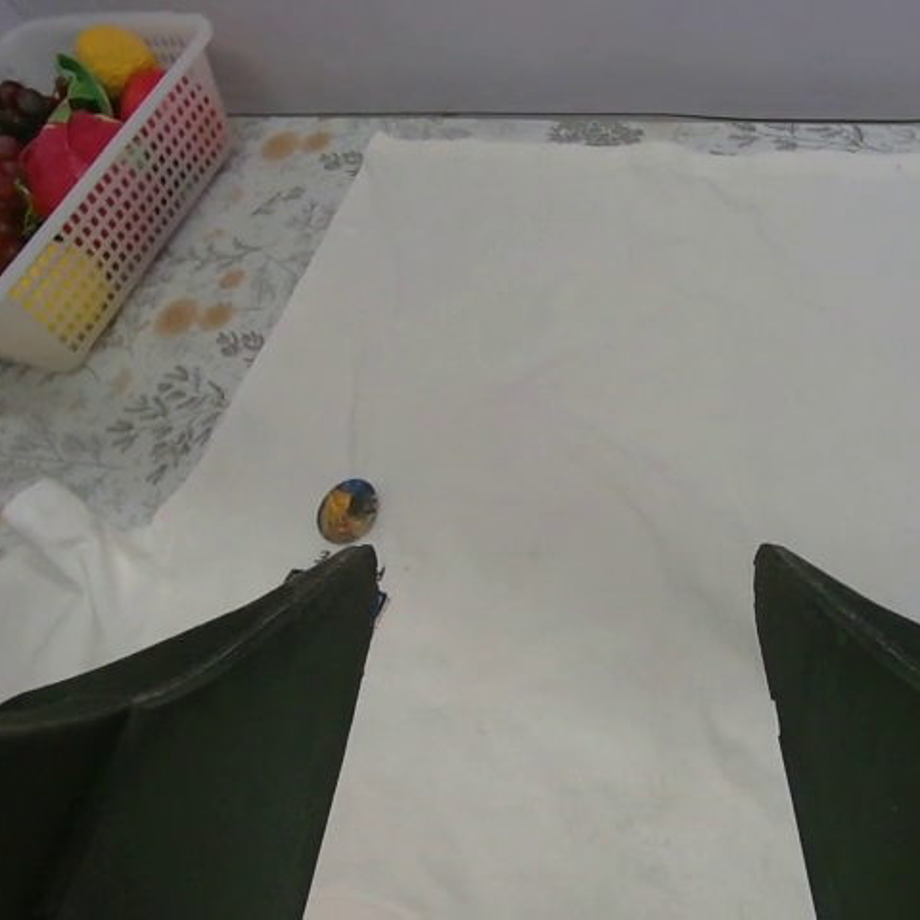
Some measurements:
L/R of the fabric at pixel <600, 368> w.r.t. gripper ... right
fingertip advance needed to reach the fabric at pixel <600, 368> (centimetres) ... 28.6
